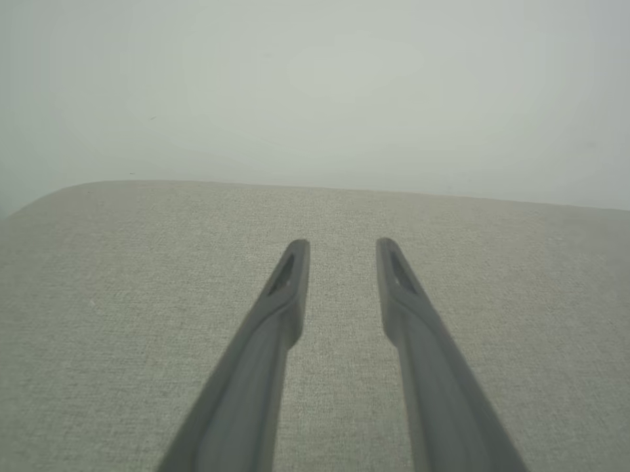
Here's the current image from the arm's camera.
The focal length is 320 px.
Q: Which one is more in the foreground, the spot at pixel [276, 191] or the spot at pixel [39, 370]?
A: spot at pixel [39, 370]
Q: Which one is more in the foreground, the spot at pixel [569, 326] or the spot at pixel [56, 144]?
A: spot at pixel [569, 326]
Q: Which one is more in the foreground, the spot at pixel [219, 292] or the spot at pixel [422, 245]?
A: spot at pixel [219, 292]
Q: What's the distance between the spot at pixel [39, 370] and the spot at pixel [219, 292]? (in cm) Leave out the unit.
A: 12.1
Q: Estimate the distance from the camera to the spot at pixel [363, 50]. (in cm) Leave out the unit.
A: 52.7
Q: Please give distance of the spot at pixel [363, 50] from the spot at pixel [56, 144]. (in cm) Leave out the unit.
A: 60.2
